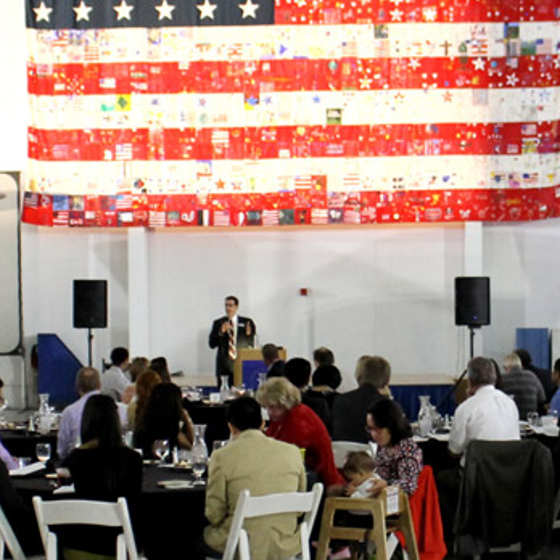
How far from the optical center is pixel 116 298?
14.0m

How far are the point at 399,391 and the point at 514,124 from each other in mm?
3064

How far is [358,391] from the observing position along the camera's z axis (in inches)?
316

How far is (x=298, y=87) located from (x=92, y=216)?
2.55 metres

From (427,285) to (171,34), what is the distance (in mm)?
3799

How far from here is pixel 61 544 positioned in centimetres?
577

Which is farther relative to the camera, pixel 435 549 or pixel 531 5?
pixel 531 5

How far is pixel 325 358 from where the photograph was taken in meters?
9.75

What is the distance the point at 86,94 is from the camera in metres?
13.5

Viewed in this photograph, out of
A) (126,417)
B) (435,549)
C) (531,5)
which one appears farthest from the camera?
(531,5)

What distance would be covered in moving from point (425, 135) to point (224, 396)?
391cm

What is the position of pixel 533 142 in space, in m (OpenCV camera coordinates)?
(2.63, -1.43, 13.39)

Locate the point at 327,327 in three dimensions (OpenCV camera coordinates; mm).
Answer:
(510, 509, 13912)

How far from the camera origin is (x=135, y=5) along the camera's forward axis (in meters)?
13.5

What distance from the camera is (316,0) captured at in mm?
13327

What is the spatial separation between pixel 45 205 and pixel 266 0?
316 cm

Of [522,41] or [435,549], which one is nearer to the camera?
[435,549]

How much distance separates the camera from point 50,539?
5.60 metres

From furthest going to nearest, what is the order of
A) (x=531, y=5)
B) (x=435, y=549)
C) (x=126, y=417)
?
(x=531, y=5) > (x=126, y=417) > (x=435, y=549)

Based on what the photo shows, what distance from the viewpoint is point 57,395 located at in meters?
13.7

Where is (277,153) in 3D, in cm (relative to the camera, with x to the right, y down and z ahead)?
(-3, -131, 1336)

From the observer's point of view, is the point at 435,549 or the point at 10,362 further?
the point at 10,362

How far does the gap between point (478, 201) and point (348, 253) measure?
1510 millimetres
